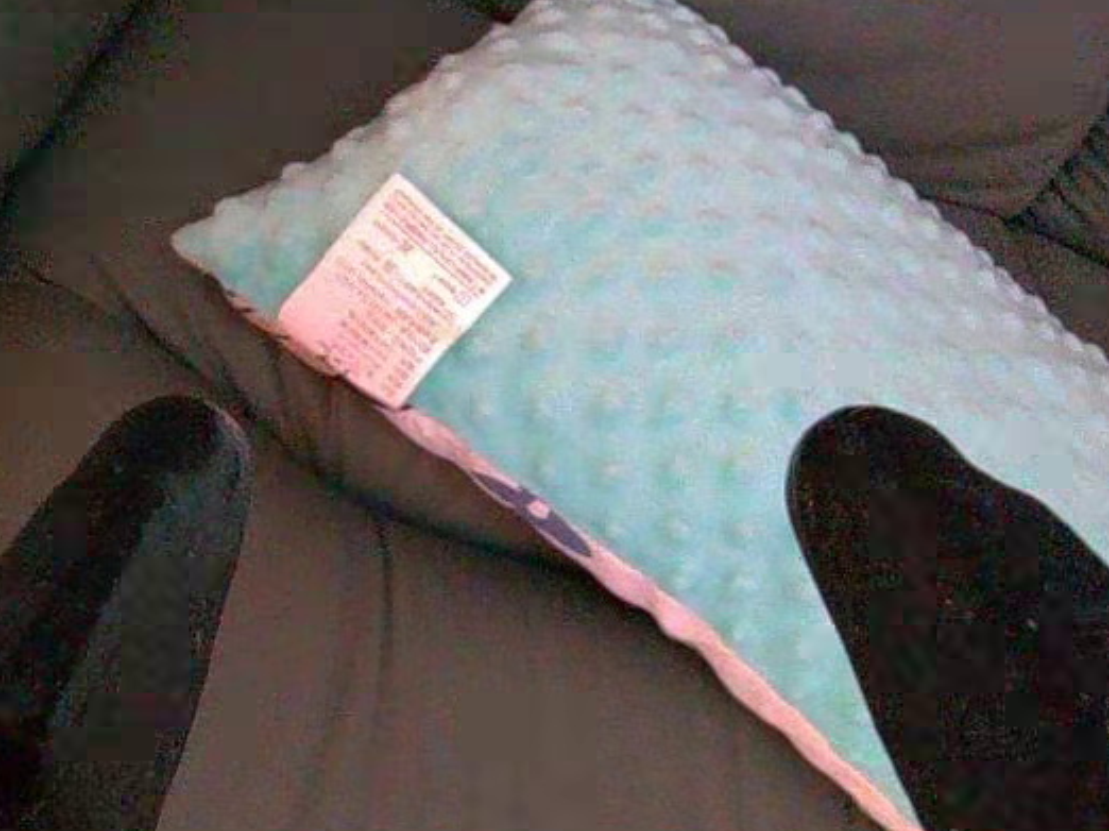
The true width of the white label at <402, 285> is 5.7 centimeters.
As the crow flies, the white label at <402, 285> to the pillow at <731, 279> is 10.5 centimeters.
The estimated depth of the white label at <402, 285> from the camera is 26.0 centimeters.
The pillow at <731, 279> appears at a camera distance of 27.4 centimeters.
